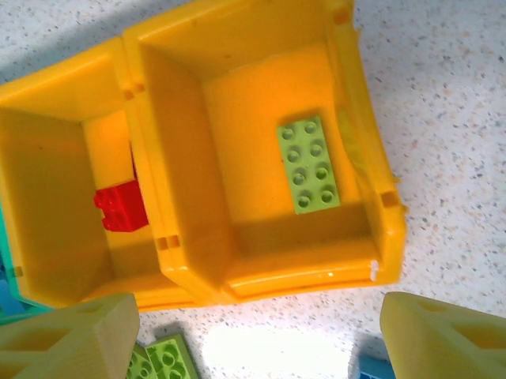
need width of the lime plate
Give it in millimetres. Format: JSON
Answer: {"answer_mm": 31}
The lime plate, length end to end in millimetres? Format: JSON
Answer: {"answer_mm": 64}
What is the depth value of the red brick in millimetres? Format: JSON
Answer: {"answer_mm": 197}
